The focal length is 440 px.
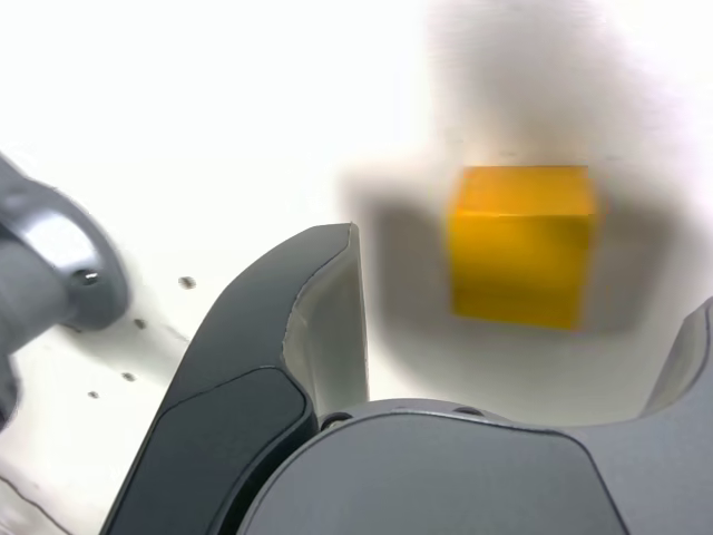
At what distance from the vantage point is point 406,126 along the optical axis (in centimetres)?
16.0

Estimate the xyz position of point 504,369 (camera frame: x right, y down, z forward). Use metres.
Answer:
(0.071, 0.047, 0.202)

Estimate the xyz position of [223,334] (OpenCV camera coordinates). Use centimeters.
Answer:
(-2.5, 1.3, 8.4)

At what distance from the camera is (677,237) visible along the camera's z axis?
147 millimetres

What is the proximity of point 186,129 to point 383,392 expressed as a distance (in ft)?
0.544

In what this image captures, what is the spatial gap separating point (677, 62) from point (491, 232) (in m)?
0.072

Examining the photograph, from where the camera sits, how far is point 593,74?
0.132 meters

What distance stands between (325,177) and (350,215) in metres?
0.019

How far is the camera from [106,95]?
200 millimetres

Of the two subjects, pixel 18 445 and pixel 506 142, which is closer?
pixel 506 142

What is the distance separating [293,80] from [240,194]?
6.1 centimetres

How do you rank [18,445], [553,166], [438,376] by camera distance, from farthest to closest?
1. [18,445]
2. [438,376]
3. [553,166]

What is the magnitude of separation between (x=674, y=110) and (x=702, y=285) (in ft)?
0.211

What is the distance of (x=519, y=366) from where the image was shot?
198 mm

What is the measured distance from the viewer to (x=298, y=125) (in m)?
0.175

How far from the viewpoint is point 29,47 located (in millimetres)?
201

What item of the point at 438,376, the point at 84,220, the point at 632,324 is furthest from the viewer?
the point at 84,220

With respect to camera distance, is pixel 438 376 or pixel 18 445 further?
pixel 18 445

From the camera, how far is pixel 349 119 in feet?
0.545

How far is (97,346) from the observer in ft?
1.056

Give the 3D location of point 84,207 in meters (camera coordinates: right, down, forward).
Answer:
(-0.154, -0.034, 0.246)

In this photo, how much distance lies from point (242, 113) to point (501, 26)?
4.09 inches

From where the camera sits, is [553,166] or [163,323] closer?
[553,166]
